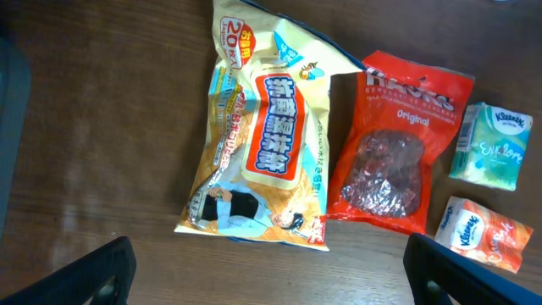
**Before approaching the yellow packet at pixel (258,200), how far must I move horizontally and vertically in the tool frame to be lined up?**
0.010 m left and 0.062 m down

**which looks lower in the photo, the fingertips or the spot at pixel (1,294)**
the spot at pixel (1,294)

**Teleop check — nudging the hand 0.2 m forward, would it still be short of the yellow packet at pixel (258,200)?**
no

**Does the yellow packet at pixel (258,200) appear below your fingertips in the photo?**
no

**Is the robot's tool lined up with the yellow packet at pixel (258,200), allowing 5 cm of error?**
no

